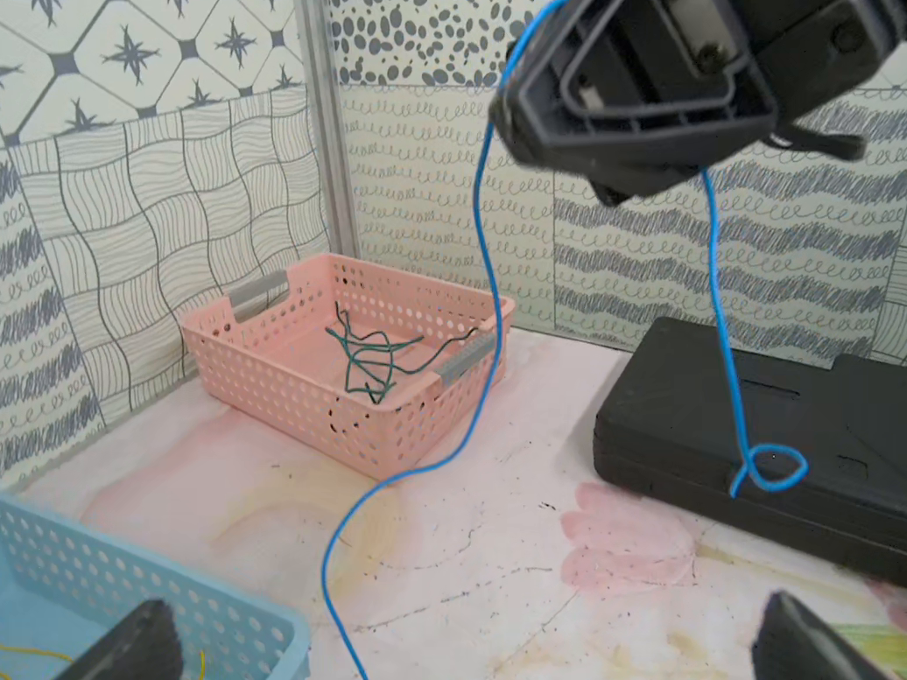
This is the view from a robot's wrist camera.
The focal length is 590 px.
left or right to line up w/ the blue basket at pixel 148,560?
left
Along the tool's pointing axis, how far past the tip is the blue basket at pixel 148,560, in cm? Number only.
17.7
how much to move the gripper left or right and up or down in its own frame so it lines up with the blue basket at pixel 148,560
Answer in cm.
left: 18.3; down: 19.1
